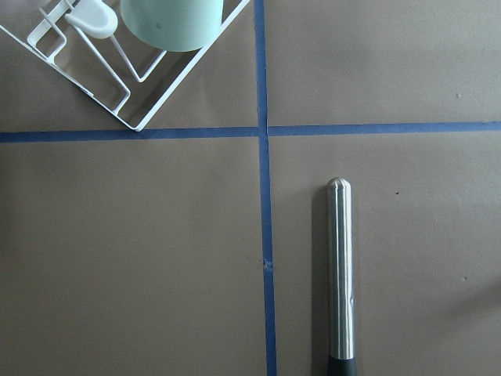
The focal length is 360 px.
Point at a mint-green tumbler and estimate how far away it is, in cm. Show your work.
Location: (171, 25)
Edge pixels: (126, 25), (220, 25)
Span in pixels = 220 - 126 = 94 px
True span: about 6.7 cm
Depth = focal length * true span / span in pixels = 360 * 6.7 / 94 = 25.7 cm
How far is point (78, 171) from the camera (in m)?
0.348
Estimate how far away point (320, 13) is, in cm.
36.7
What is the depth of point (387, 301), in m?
0.371
